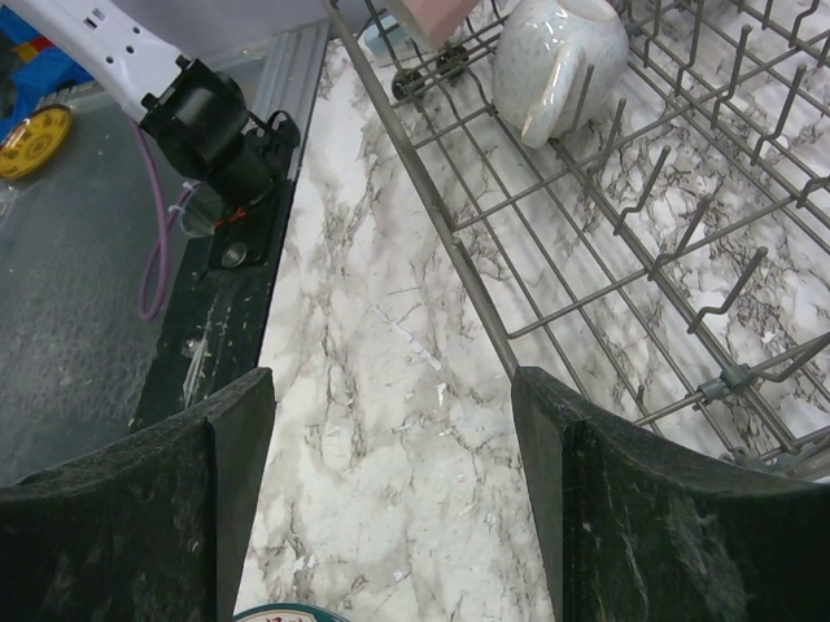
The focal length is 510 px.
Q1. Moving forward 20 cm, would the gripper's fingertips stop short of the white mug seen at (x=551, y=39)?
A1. Yes.

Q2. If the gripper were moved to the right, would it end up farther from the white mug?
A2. No.

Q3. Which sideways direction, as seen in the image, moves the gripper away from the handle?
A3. Left.

